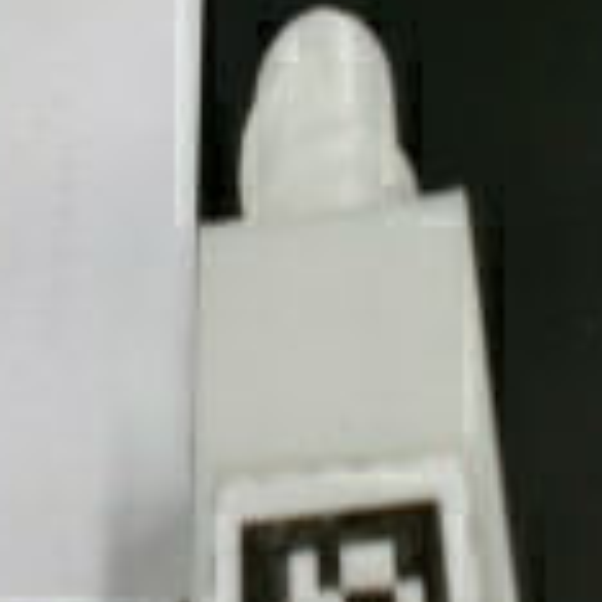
The point at x=23, y=465 appears at a camera distance of 0.119 m.
Looking through the camera, the point at x=589, y=249 is about 0.128 m away.
In this image, the depth of the point at x=393, y=182 is roughly 0.106 m.
By my estimate, the point at x=419, y=131 is 0.139 m from the camera.
From the lens, the point at x=90, y=388 is about 0.123 m away.
From the point at x=589, y=249 to the point at x=90, y=388 it is 0.078 m.
